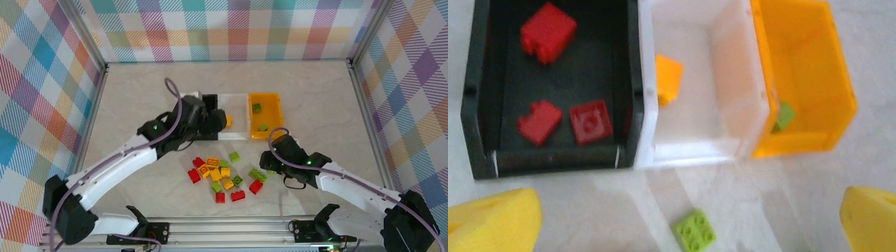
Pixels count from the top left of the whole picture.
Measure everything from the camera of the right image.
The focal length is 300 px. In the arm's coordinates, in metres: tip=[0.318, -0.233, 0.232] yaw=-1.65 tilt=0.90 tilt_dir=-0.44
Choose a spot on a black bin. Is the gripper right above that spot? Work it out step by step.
Black bin: pixel (601, 20)
Going straight down, the gripper lands at: (596, 204)
Gap right in the image ~ -0.015 m
Gap up in the image ~ 0.187 m
Image right, in the arm's axes = (cos(yaw), sin(yaw)) = (cos(-1.65), sin(-1.65)) = (-0.079, -0.997)
Image up, in the arm's axes = (-sin(yaw), cos(yaw)) = (0.997, -0.079)
Move = gap right * image right + gap up * image up = -0.015 * (-0.079, -0.997) + 0.187 * (0.997, -0.079) = (0.188, 0.000) m
Goal = tip + move = (0.318, -0.233) + (0.188, 0.000) = (0.506, -0.233) m
Distance to move = sqrt(0.188**2 + 0.000**2) = 0.188 m
Lined up (within 0.02 m)? 0.188 >= 0.02, so no
